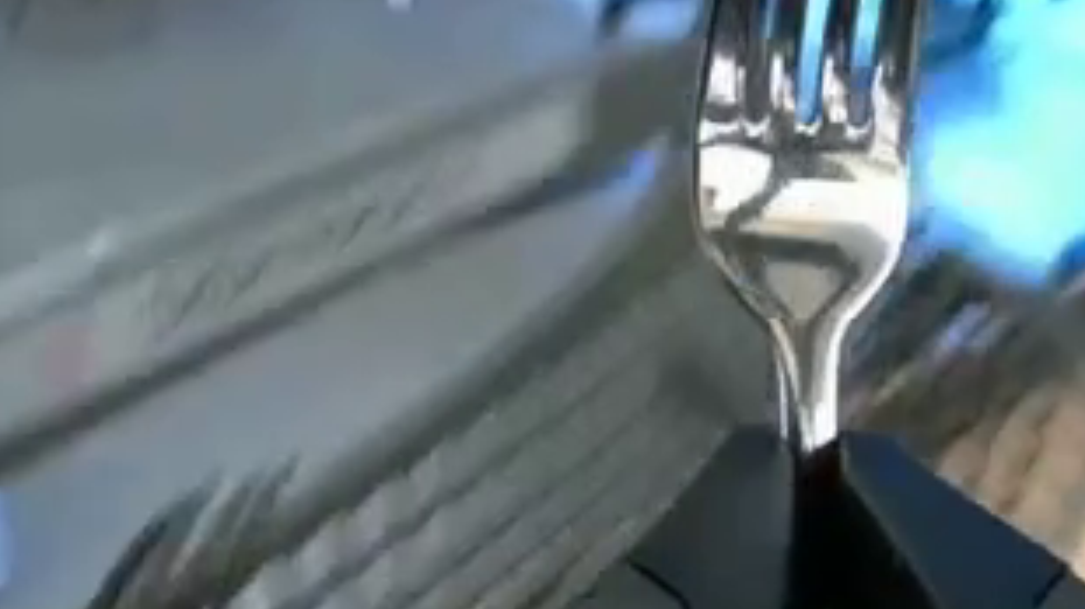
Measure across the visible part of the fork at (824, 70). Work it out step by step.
Real size: about 2.2 cm
Endpoints: (705, 56), (914, 81)
Size in the image = sqrt((914 - 705)^2 + (81 - 56)^2) = 210 px
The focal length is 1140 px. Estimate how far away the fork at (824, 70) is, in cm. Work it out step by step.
Distance from the camera = focal length * real size / size in the image = 1140 * 2.2 / 210 = 11.9 cm
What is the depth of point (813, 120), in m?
0.12
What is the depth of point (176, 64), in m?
2.31
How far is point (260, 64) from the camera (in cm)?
232.7
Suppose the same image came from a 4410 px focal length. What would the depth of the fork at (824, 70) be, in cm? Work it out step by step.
Distance from the camera = focal length * real size / size in the image = 4410 * 2.2 / 210 = 46.2 cm
